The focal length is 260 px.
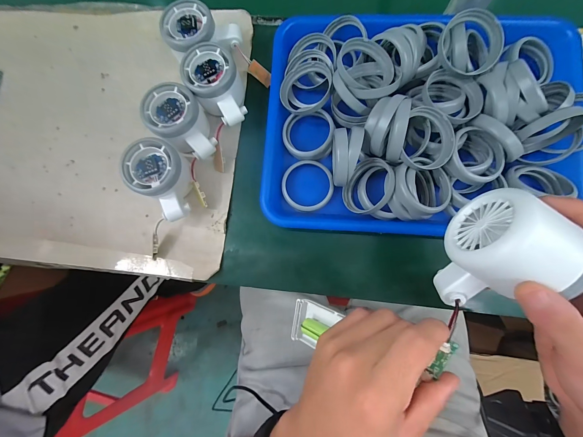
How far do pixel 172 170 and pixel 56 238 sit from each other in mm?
178

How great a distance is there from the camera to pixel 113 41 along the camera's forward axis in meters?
0.341

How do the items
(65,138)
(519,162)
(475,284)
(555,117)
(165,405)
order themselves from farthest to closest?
(165,405) > (65,138) > (519,162) > (555,117) > (475,284)

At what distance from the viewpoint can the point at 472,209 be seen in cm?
17.6

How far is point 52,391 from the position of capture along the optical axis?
416 millimetres

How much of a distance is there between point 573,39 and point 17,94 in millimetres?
658

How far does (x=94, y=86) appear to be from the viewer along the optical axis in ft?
1.076

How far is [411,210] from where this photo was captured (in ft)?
0.819

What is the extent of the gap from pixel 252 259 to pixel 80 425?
0.663 metres

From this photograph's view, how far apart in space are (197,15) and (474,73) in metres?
0.297

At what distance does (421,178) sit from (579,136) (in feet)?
0.494

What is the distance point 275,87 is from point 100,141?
22.3cm

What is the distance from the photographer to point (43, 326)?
415 mm

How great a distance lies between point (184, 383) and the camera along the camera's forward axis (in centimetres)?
92.5

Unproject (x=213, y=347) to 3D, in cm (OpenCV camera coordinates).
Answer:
(-28.5, 46.9, 93.8)

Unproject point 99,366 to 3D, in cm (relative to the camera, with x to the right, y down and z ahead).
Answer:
(-34.9, 27.0, 46.9)

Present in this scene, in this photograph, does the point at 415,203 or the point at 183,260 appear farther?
the point at 183,260

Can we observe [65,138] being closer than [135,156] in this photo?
No

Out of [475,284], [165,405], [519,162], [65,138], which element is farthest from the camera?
[165,405]

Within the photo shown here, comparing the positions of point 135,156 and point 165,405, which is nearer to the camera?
point 135,156

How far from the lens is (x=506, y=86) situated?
24.0 cm

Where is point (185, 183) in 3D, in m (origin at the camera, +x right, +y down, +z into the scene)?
(-0.117, -0.039, 0.283)

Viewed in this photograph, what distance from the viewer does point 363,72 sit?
0.283m
